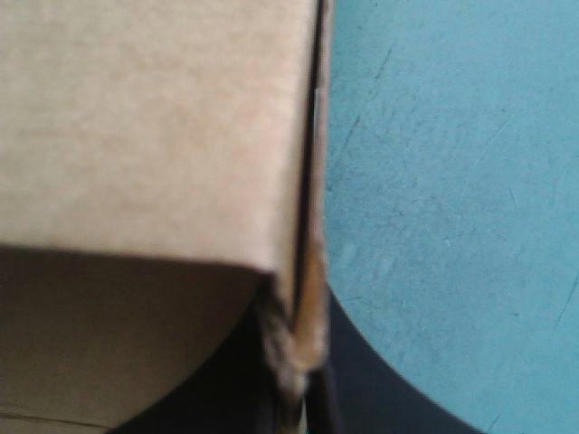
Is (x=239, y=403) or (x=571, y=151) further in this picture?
(x=571, y=151)

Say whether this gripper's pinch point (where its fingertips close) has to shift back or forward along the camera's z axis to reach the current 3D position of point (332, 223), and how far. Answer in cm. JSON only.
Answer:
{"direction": "forward", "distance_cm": 13.3}

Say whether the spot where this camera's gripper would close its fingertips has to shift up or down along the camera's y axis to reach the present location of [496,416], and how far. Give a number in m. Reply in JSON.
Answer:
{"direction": "down", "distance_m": 0.075}

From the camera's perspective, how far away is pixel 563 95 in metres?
0.28

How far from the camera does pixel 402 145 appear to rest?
271mm

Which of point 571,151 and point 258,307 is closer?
point 258,307

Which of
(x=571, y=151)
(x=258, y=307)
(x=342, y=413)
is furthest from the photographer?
(x=571, y=151)

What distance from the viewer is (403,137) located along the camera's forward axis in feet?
0.89

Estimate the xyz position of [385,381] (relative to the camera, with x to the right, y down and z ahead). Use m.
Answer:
(0.016, 0.031, 0.075)

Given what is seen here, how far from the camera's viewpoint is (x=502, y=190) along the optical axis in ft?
0.85

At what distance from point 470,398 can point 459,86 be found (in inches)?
7.09

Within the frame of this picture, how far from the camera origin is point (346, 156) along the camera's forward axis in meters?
0.27

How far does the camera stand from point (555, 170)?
0.855ft

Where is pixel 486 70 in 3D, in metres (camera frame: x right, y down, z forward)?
(0.125, -0.079, 0.286)

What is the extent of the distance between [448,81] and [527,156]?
0.07 meters

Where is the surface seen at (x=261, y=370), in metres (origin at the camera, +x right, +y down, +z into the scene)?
(-0.005, 0.030, 0.077)

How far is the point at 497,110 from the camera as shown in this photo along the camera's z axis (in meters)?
0.28

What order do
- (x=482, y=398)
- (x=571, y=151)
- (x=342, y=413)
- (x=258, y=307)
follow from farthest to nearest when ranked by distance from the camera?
(x=571, y=151)
(x=482, y=398)
(x=258, y=307)
(x=342, y=413)

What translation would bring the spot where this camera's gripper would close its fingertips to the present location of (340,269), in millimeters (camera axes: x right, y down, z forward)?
(27, 9, 123)

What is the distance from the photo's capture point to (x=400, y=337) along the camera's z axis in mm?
232

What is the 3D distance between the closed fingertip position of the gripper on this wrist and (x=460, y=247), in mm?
156

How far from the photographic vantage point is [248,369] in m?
0.08

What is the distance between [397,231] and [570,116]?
13.0cm

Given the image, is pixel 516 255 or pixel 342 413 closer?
pixel 342 413

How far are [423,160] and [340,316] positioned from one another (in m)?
0.19

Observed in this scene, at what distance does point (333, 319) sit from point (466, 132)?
0.691 ft
